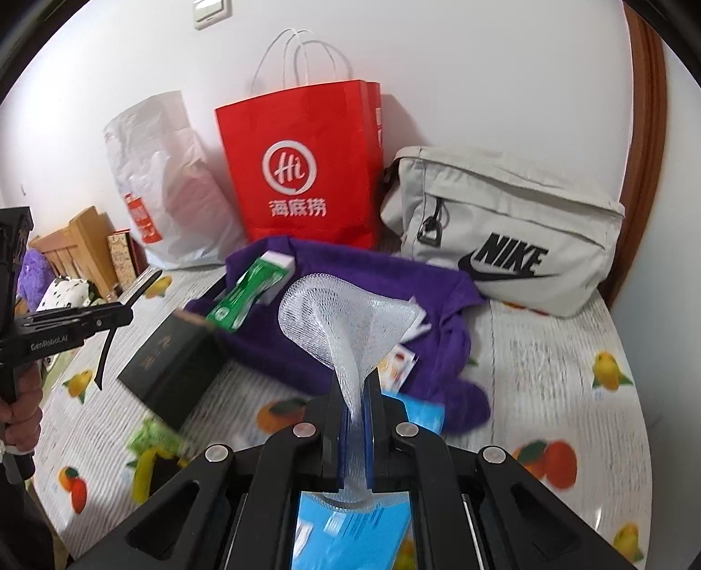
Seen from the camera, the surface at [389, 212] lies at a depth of 397 mm.
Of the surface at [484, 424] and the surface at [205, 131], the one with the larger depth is the surface at [205, 131].
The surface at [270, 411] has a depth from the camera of 255 mm.
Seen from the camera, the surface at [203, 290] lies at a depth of 424 mm.
